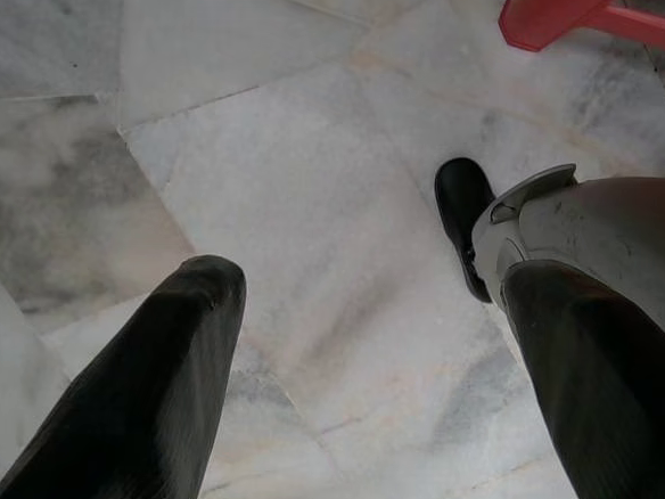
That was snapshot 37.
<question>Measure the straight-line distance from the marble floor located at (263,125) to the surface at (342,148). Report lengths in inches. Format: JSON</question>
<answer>{"result_in": 4.2}</answer>
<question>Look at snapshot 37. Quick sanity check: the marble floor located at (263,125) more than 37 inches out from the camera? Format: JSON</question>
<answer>{"result": false}</answer>
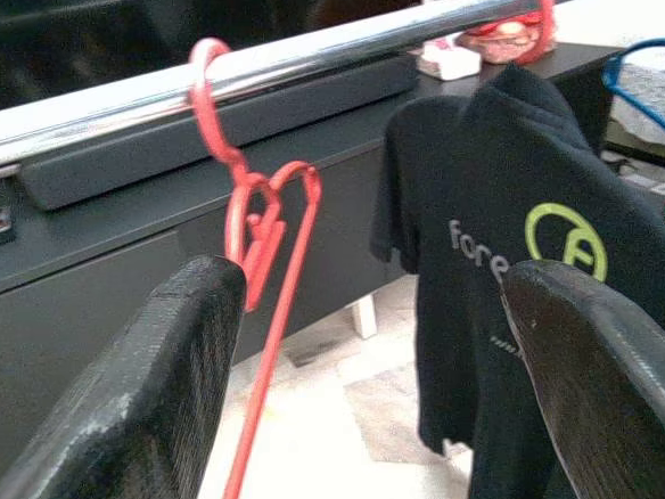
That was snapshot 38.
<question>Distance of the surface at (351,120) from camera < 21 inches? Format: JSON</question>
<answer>{"result": false}</answer>
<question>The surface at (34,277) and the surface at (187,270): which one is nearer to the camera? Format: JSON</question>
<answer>{"result": "surface at (187,270)"}</answer>
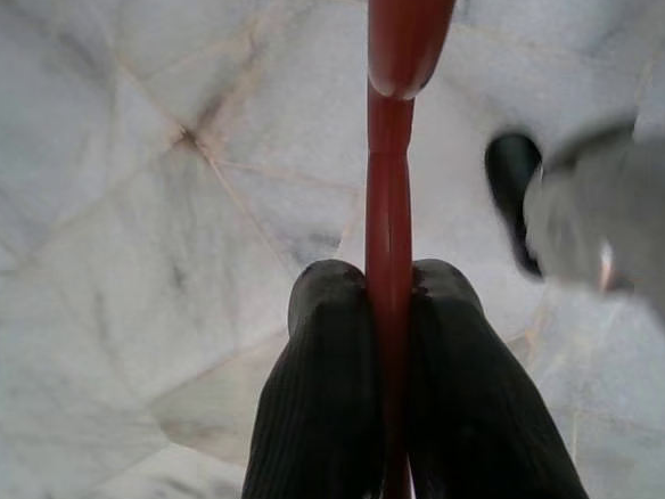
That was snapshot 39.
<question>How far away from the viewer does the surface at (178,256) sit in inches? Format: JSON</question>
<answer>{"result_in": 27.4}</answer>
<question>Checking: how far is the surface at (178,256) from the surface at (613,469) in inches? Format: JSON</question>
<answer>{"result_in": 27.7}</answer>
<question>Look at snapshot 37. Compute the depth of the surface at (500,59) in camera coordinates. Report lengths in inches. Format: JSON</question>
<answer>{"result_in": 22.1}</answer>
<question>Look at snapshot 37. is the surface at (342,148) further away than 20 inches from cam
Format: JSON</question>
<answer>{"result": true}</answer>
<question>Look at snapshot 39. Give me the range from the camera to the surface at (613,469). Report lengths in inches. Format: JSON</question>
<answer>{"result_in": 25.7}</answer>
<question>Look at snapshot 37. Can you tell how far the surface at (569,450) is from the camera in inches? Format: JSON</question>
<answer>{"result_in": 3.0}</answer>
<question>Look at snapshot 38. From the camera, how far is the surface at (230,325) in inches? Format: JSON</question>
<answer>{"result_in": 3.6}</answer>
